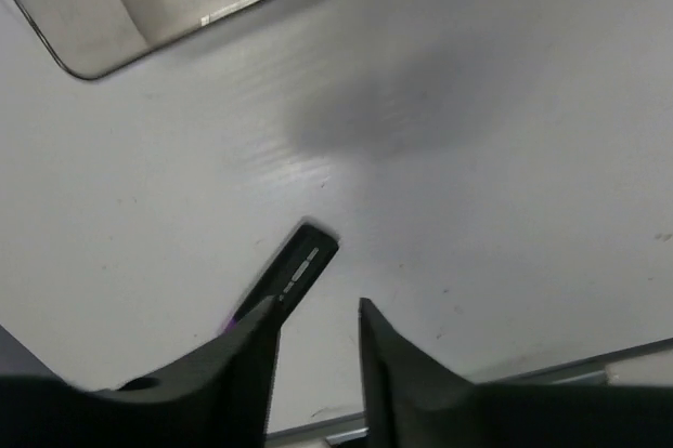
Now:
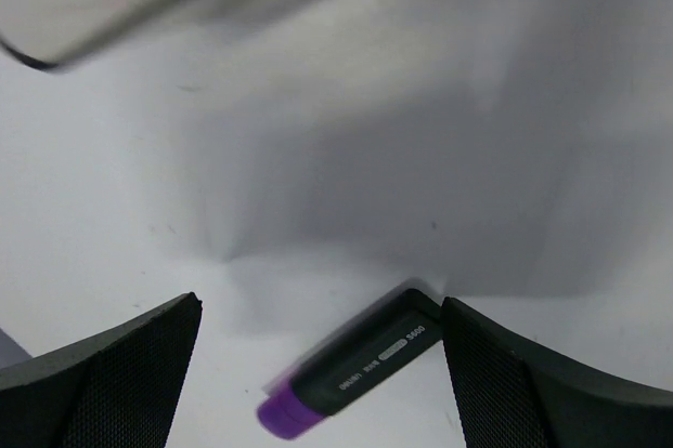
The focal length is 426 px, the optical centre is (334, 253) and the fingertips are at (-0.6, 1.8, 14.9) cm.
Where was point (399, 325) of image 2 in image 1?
[301, 249]
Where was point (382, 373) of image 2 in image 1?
[298, 292]
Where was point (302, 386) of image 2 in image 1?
[245, 315]
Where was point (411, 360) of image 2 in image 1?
[318, 275]
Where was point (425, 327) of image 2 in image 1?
[318, 247]
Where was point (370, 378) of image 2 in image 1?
[290, 297]
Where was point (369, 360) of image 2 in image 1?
[286, 282]
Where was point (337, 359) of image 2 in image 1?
[265, 284]
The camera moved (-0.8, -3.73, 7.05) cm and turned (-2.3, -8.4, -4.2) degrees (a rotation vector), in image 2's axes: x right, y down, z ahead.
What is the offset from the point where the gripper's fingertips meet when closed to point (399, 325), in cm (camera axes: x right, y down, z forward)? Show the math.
In image 1: (301, 249)
Lens distortion: small
Without the rotation = (301, 249) rotated by (2.3, 8.4, 4.2) degrees = (365, 232)
Shift in y = 232 − 325 = -93 px
Pixels from centre = 232 − 253 = -21 px
Depth = (focal length × move down − pixels from centre × move ahead) / shift = (426 × (-3.73) − (-21) × 7.05) / (-93) = (-1588.98 − (-148.05)) / (-93) = -1440.93 / (-93) = 15.5 cm
Right of the camera = (x − centre x) × depth / focal length = (399 − 334) × 15.5 / 426 = 2.4 cm
Down from the camera = (y − centre y) × depth / focal length = (325 − 253) × 15.5 / 426 = 2.6 cm
From the fingertips = (right, down, depth) − fingertips = (2.4, 2.6, 15.5) − (-0.6, 1.8, 14.9) = (3.0, 0.8, 0.6) cm
Would the fingertips close on that exact spot? maybe
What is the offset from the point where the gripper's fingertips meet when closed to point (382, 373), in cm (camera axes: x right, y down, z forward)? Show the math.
In image 1: (298, 292)
Lens distortion: small
Without the rotation = (298, 292) rotated by (2.3, 8.4, 4.2) degrees = (358, 274)
Shift in y = 274 − 373 = -99 px
Pixels from centre = 274 − 253 = 21 px
Depth = (focal length × move down − pixels from centre × move ahead) / shift = (426 × (-3.73) − 21 × 7.05) / (-99) = (-1588.98 − 148.05) / (-99) = -1737.03 / (-99) = 17.5 cm
Right of the camera = (x − centre x) × depth / focal length = (382 − 334) × 17.5 / 426 = 2.0 cm
Down from the camera = (y − centre y) × depth / focal length = (373 − 253) × 17.5 / 426 = 4.9 cm
From the fingertips = (right, down, depth) − fingertips = (2.0, 4.9, 17.5) − (-0.6, 1.8, 14.9) = (2.6, 3.1, 2.6) cm
Would the fingertips close on that exact spot? no
